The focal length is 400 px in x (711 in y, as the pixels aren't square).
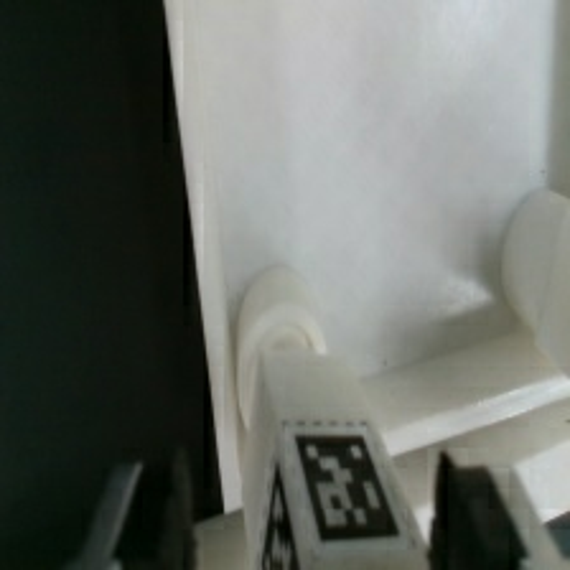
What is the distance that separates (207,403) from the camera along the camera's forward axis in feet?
0.560

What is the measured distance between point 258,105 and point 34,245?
89mm

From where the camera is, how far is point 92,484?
17.0cm

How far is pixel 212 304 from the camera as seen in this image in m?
0.134

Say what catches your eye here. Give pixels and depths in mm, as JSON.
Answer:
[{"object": "round corner socket", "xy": [286, 319], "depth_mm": 147}]

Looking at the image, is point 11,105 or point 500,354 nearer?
point 11,105

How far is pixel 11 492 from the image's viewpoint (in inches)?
6.55

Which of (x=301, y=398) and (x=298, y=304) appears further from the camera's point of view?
(x=298, y=304)

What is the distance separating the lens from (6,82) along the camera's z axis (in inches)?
5.51

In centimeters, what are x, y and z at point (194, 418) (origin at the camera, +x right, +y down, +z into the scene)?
(-4.0, 3.3, 17.1)

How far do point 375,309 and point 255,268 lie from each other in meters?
0.052

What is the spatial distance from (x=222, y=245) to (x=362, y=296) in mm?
60

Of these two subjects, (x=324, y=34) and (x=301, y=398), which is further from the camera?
(x=324, y=34)

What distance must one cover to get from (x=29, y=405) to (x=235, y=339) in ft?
0.273

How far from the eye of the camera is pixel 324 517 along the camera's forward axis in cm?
9.4

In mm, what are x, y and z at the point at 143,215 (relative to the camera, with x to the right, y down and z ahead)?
(-56, -14, 154)

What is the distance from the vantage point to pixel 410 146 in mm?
161

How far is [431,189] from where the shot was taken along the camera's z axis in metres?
0.166
